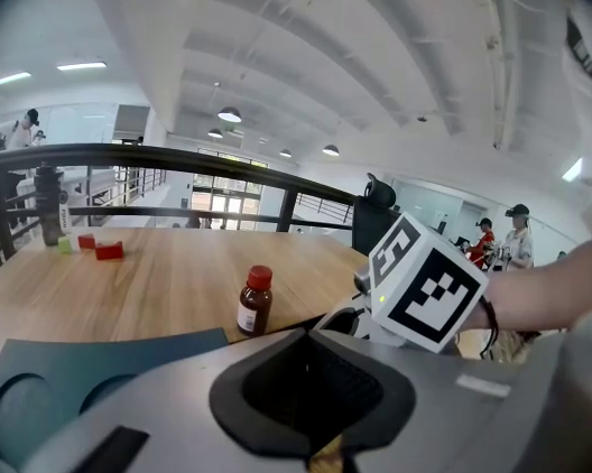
<question>the point at (145, 270) or the point at (381, 116) nearer to camera
Use a full sentence.</question>
<answer>Looking at the point at (145, 270) and the point at (381, 116), the camera sits closer to the point at (145, 270).</answer>
<question>Can you measure the point at (144, 281) to the point at (145, 270) in centimetres? Use a full sentence.</question>
<answer>The distance of the point at (144, 281) from the point at (145, 270) is about 4.1 cm.</answer>
<question>ok so the point at (264, 170) and the point at (144, 281), which one is further away from the camera in this shot
Use a full sentence.</question>
<answer>Between the point at (264, 170) and the point at (144, 281), the more distant from the lens is the point at (264, 170).</answer>
<question>With the point at (344, 101) as zero, what's the depth of the point at (330, 172) in centimetres? Use a full sentence.</question>
<answer>Along the depth axis, the point at (330, 172) lies beyond the point at (344, 101) by 219.0 cm.</answer>
<question>Work out how far the point at (456, 277) is from the camera's viewpoint. In centimetres, please. Use a full sentence.</question>
<answer>By my estimate, the point at (456, 277) is 8.3 cm from the camera.</answer>
